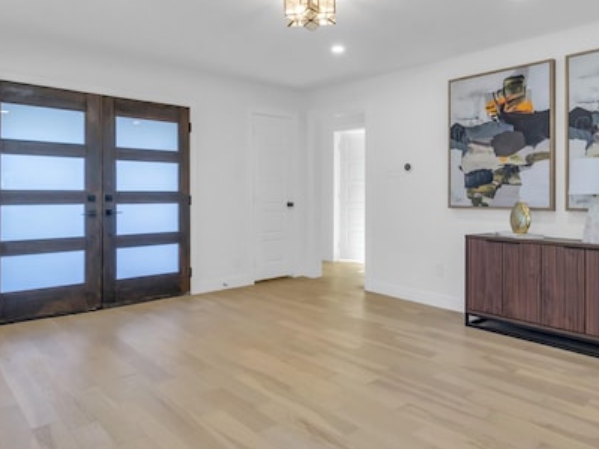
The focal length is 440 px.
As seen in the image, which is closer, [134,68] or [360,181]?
[134,68]

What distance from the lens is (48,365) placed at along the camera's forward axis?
3054mm

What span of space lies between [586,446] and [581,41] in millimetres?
3077

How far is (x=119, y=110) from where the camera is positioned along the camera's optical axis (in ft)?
14.9

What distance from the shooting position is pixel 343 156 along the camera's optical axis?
8.12 meters

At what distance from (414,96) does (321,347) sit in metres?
2.95

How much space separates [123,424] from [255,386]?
77 centimetres

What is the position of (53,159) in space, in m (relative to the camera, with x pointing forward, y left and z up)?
(4.13, 2.34, 0.63)

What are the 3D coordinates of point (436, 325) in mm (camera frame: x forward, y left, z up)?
(4075, -1221, -889)

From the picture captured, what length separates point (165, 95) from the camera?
15.9 feet

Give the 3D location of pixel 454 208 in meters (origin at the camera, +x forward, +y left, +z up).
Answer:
(4.57, -1.58, 0.17)

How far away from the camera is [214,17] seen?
3.42 m

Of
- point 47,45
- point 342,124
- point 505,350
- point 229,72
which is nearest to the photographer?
point 505,350

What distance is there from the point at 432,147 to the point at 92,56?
363cm

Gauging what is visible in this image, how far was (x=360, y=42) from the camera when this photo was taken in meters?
4.03

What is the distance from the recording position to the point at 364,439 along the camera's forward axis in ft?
7.23

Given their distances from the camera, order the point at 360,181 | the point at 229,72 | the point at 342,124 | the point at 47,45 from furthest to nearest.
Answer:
the point at 360,181 → the point at 342,124 → the point at 229,72 → the point at 47,45

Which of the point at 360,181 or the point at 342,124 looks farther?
the point at 360,181

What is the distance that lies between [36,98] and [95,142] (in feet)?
2.10

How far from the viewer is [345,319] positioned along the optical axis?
4.24 m

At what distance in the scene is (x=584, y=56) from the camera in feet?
11.7

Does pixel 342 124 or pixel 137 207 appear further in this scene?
pixel 342 124

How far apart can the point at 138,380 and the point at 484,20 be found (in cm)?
368
